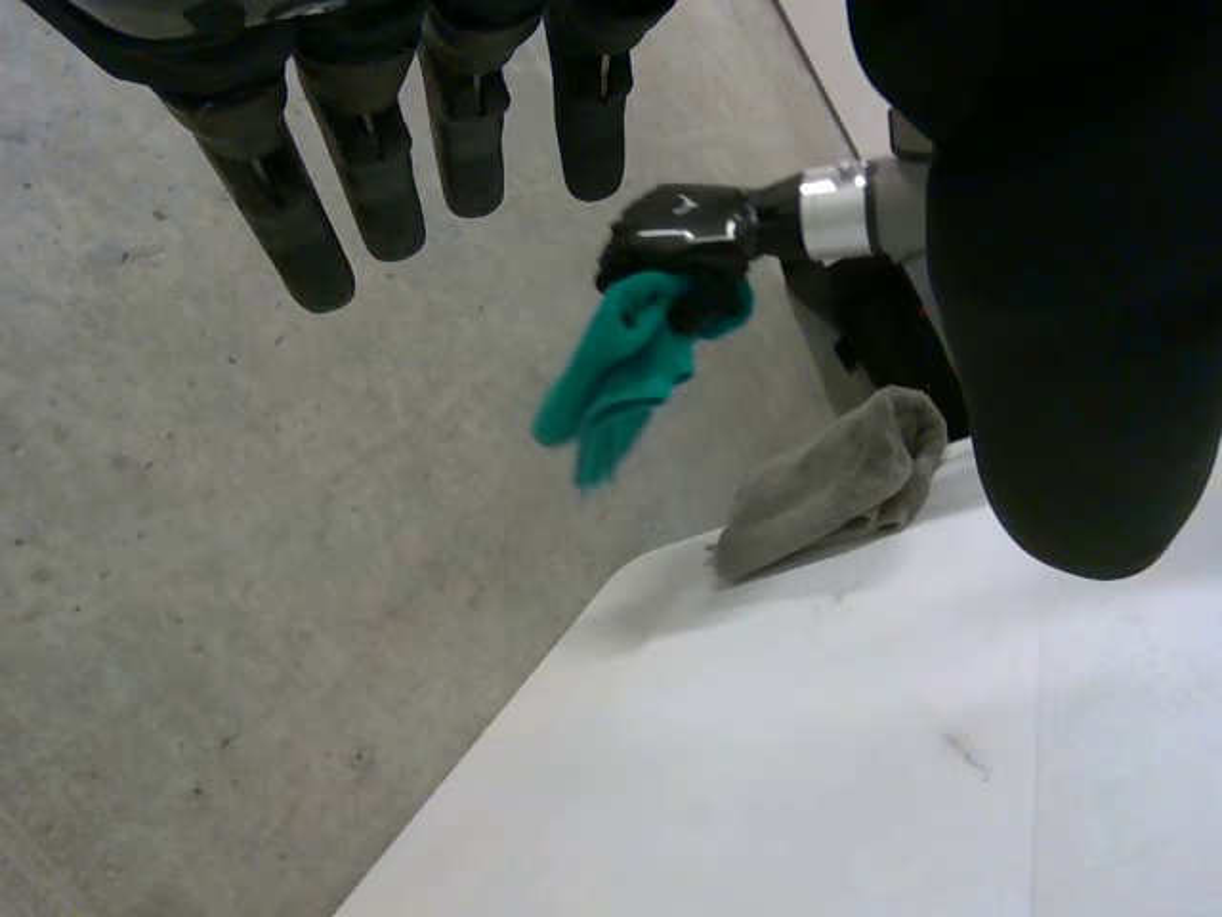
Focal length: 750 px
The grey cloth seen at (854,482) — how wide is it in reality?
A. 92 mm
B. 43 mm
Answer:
A
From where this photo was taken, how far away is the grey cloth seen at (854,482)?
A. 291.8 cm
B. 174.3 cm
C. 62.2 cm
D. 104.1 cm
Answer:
C
